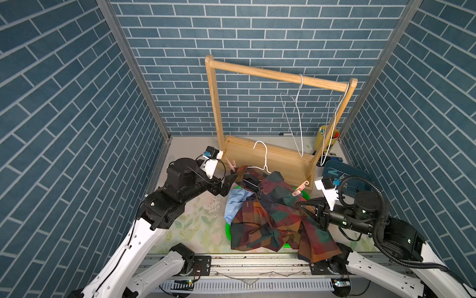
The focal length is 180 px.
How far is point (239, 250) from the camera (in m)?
0.659
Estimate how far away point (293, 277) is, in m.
0.733
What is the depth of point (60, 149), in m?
0.551
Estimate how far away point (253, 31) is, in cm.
79.1
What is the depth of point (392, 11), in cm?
74.4
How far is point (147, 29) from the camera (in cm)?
79.0
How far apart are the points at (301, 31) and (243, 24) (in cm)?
25.4
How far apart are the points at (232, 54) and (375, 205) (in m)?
0.820
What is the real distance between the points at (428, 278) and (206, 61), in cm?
89.7
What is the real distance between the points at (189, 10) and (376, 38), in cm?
82.0
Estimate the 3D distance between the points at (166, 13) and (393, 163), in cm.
117.2
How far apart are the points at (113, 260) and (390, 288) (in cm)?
76.1
